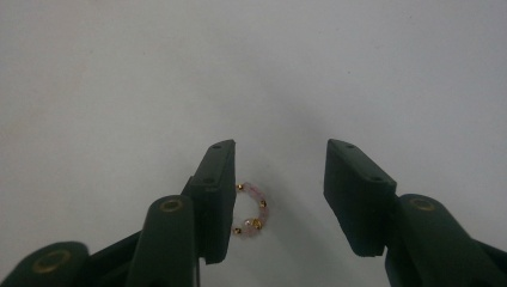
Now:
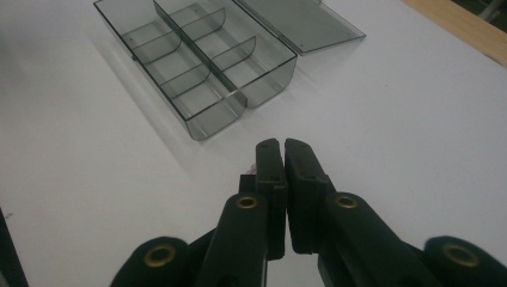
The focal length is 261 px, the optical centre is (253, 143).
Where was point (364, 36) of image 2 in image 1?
out of view
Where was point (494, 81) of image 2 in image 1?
out of view
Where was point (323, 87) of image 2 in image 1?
out of view
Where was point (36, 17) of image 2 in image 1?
out of view
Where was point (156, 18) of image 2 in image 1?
out of view
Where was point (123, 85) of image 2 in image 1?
out of view
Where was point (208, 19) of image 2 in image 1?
out of view
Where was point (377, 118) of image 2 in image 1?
out of view
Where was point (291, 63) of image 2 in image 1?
out of view
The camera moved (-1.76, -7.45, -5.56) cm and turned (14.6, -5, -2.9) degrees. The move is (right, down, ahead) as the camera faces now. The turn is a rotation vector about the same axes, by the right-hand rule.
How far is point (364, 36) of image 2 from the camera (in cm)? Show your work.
Same point in image 1: out of view, so can't triangulate
Depth by eye ~ 32.2 cm
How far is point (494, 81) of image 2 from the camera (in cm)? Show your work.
Same point in image 1: out of view, so can't triangulate
Depth by eye ~ 29.9 cm
